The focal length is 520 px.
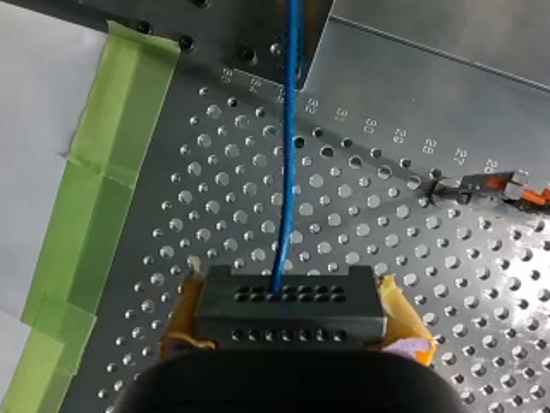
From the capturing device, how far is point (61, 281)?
362mm

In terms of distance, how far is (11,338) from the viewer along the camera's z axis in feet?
1.213

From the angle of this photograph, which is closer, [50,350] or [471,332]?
[471,332]

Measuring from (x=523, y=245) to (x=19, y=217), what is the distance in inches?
13.32

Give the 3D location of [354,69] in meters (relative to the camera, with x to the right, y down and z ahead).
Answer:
(0.051, -0.088, 0.335)

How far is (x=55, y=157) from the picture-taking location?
0.360 meters

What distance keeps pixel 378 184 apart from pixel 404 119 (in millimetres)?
45

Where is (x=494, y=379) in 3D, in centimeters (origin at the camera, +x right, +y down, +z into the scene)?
(14.3, 11.2, 33.3)

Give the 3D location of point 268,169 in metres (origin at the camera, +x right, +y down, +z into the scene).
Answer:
(-0.004, -0.025, 0.344)

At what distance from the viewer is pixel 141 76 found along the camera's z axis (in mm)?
350

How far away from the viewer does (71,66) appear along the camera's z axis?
1.171 ft

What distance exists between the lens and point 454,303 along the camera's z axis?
0.334m

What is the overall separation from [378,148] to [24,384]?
297 millimetres

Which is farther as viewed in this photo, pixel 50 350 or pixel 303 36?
pixel 50 350

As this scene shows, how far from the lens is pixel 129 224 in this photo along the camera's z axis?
35.5 cm

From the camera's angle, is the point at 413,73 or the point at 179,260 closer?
the point at 413,73

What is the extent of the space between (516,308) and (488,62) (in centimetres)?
15.7

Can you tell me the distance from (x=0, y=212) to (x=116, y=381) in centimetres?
14.3

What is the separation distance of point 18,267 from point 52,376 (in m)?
0.080

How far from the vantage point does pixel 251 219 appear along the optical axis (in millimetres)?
346

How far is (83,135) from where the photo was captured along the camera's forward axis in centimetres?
35.6
